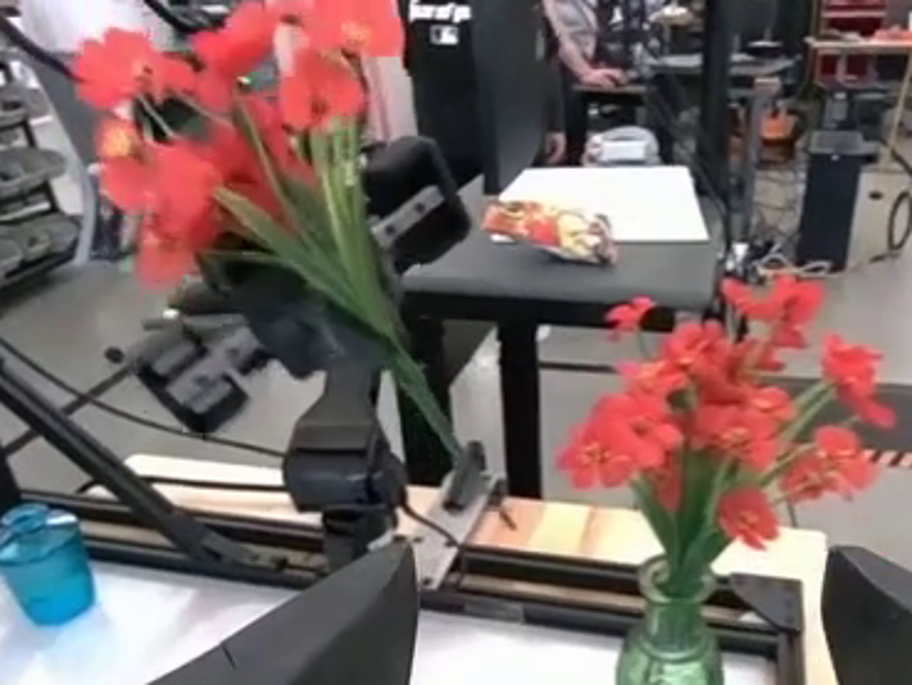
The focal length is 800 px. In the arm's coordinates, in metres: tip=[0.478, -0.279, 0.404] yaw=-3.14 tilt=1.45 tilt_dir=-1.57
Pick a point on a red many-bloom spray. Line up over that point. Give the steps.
Red many-bloom spray: pixel (231, 97)
Spot straight below the gripper: below the picture
Offset right in the picture ≈ -0.129 m
Offset up in the picture ≈ 0.227 m
Picture right, in the arm's axes = (cos(yaw), sin(yaw)) = (cos(-3.14), sin(-3.14)) = (-1.000, -0.002)
Picture up, in the arm's axes = (-sin(yaw), cos(yaw)) = (0.002, -1.000)
Move = offset right × picture right + offset up × picture up = -0.129 × (-1.000, -0.002) + 0.227 × (0.002, -1.000) = (0.129, -0.227) m
Goal = tip + move = (0.478, -0.279) + (0.129, -0.227) = (0.607, -0.506) m
Distance to move = √(0.129² + (-0.227)²) = 0.261 m
Already lined up (within 0.02 m)? 0.261 ≥ 0.02, so no
